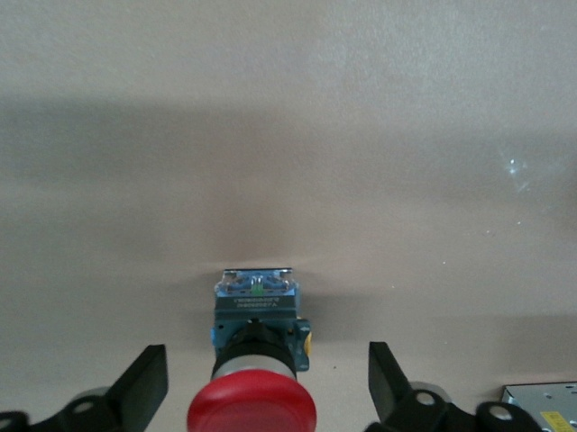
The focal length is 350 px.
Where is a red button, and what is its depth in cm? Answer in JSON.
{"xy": [245, 400], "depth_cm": 9.8}
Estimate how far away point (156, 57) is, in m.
0.13
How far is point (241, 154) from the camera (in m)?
0.15
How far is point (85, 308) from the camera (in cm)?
16.8
